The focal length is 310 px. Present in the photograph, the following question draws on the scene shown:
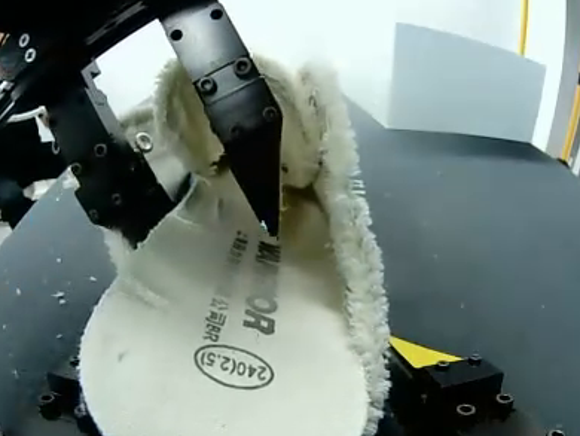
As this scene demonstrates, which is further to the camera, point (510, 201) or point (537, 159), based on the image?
point (537, 159)

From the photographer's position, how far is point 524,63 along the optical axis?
1.098 feet

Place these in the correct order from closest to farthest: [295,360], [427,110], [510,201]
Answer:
[295,360], [510,201], [427,110]

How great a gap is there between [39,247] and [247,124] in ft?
0.642

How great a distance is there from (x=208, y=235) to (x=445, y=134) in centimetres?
38.8

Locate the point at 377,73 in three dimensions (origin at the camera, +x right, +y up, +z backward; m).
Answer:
(0.121, 0.199, -0.390)

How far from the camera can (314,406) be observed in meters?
0.062

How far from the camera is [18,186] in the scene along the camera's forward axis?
3.073 feet

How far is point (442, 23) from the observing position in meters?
1.319

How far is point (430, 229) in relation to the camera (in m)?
0.201

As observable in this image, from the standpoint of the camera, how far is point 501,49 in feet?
1.066

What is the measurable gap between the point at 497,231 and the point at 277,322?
200 mm

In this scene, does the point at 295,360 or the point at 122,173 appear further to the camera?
the point at 122,173

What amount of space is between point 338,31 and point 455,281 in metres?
1.508

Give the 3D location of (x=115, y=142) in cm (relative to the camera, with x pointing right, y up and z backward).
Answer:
(-6.2, 2.8, -9.8)

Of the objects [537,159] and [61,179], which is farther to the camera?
[537,159]

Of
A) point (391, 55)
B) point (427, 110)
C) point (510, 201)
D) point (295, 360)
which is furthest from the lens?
point (427, 110)

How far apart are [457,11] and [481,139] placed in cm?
151.9

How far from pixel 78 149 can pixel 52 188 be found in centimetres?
23.6

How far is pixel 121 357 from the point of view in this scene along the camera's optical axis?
0.192 ft

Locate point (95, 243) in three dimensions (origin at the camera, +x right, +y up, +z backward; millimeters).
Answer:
(-131, -16, -183)

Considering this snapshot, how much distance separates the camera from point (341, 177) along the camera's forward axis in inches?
3.83

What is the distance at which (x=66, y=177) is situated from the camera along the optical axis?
0.278 meters
